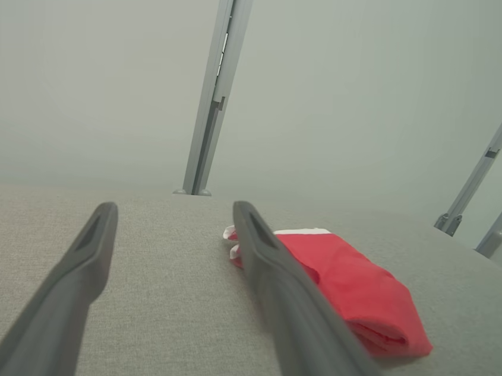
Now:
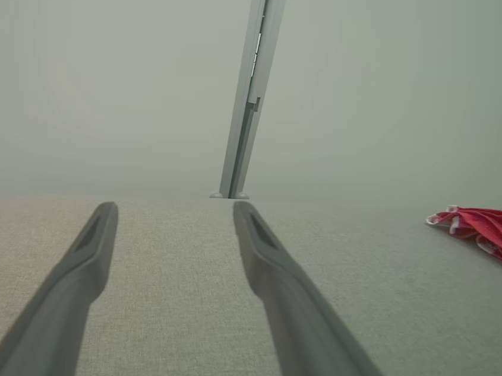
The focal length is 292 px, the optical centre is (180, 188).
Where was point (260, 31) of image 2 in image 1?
[227, 31]
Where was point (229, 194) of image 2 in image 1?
[192, 190]
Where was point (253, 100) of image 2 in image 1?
[218, 99]
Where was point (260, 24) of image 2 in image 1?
[227, 24]
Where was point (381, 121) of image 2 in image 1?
[338, 126]
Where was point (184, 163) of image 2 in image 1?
[148, 158]
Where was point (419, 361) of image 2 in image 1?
hidden
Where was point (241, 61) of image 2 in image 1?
[207, 60]
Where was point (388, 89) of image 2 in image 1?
[345, 96]
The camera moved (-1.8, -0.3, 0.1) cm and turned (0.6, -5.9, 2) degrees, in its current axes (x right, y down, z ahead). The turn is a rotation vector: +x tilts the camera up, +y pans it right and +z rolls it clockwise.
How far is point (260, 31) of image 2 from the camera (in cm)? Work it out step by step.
In image 1: (227, 31)
Lens distortion: small
Without the rotation = (227, 31) rotated by (-0.6, 5.9, -2) degrees = (253, 30)
Disparity in x = 253 − 260 = -7 px, too small to triangulate
Depth by eye ≈ 64.9 cm
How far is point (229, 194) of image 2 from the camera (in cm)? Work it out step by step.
In image 1: (192, 190)
Lens distortion: small
Without the rotation = (192, 190) rotated by (-0.6, 5.9, -2) degrees = (222, 192)
Disparity in x = 222 − 229 = -7 px, too small to triangulate
Depth by eye ≈ 81.6 cm
